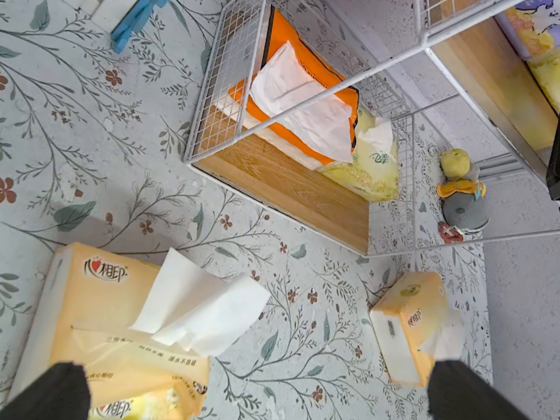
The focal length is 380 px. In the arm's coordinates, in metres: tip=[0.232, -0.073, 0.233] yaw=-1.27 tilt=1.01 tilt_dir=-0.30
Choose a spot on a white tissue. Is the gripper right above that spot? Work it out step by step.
White tissue: at (198, 312)
Going straight down, the gripper lands at: (60, 333)
Offset right in the picture ≈ 0.070 m
Offset up in the picture ≈ 0.010 m
Picture right, in the arm's axes = (cos(yaw), sin(yaw)) = (cos(-1.27), sin(-1.27)) = (0.296, -0.955)
Picture up, in the arm's axes = (-sin(yaw), cos(yaw)) = (0.955, 0.296)
Move = offset right * picture right + offset up * picture up = 0.070 * (0.296, -0.955) + 0.010 * (0.955, 0.296) = (0.030, -0.064) m
New position = tip + move = (0.232, -0.073) + (0.030, -0.064) = (0.262, -0.137) m
Length of the move = sqrt(0.030^2 + (-0.064)^2) = 0.071 m
Lined up (within 0.02 m)? 0.071 >= 0.02, so no
